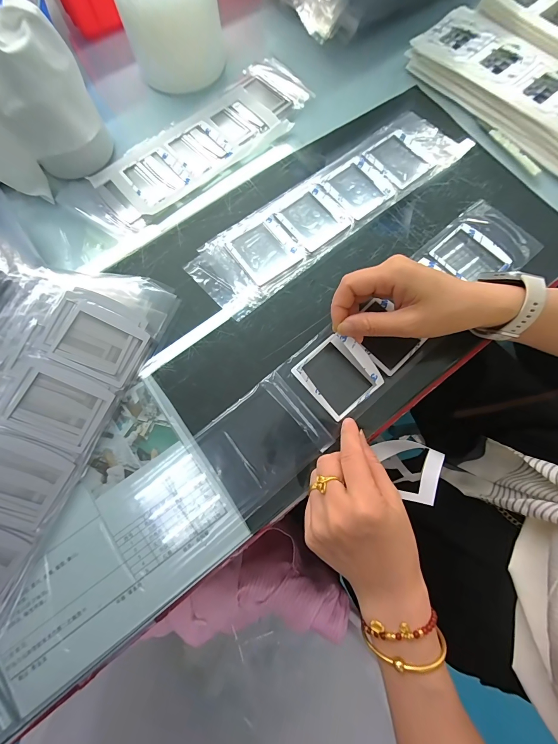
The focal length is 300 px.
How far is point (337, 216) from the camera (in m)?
0.34
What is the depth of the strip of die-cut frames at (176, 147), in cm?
35.7
